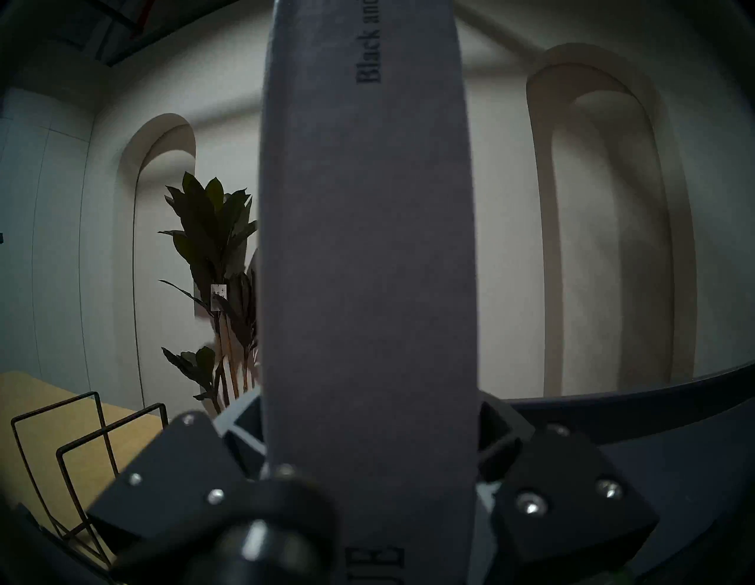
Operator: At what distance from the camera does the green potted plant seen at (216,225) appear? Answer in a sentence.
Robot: I'd estimate 1.237 m.
